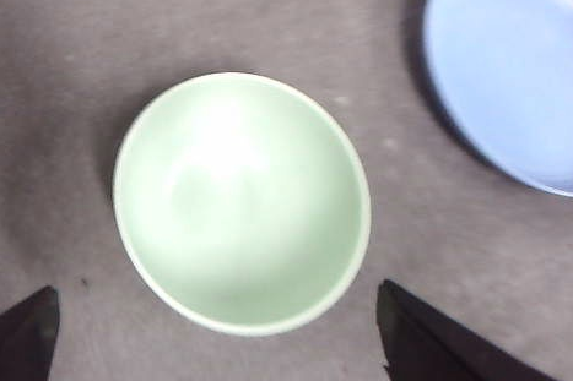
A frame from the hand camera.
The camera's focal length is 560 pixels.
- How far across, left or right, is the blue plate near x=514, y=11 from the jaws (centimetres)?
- Looks like 22.9 cm right.
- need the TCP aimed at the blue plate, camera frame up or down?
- Nudge it up.
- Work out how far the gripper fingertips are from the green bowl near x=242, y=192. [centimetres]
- My estimate: 21.7 cm.
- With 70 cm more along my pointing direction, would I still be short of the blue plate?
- No.
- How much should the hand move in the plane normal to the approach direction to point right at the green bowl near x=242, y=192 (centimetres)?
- You'd move 1.2 cm right and 6.3 cm down.
